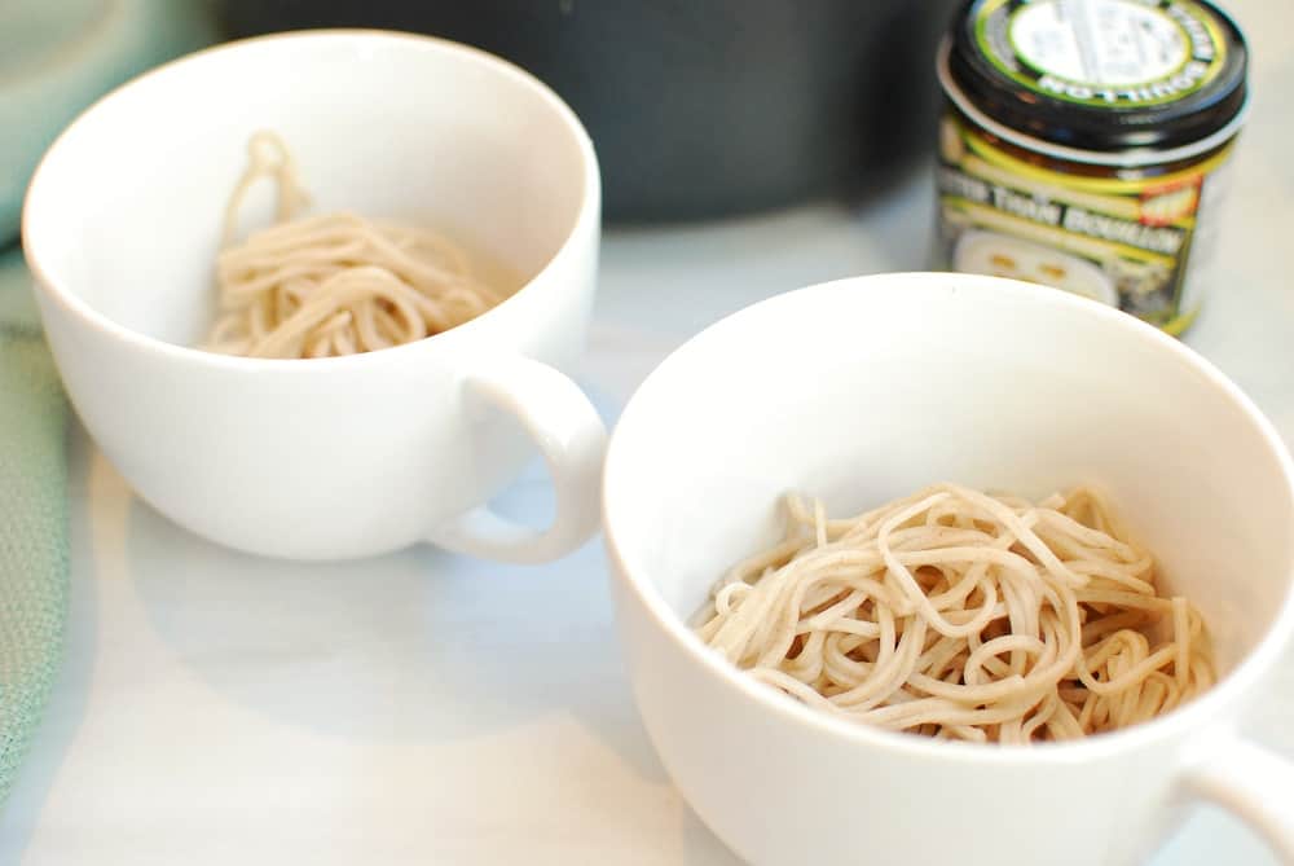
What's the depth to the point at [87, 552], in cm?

52.8

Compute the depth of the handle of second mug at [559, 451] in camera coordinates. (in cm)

45.2

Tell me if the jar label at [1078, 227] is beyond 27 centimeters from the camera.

Yes.

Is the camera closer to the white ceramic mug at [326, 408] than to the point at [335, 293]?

Yes.

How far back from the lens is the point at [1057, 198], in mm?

530

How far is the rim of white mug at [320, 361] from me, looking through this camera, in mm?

459

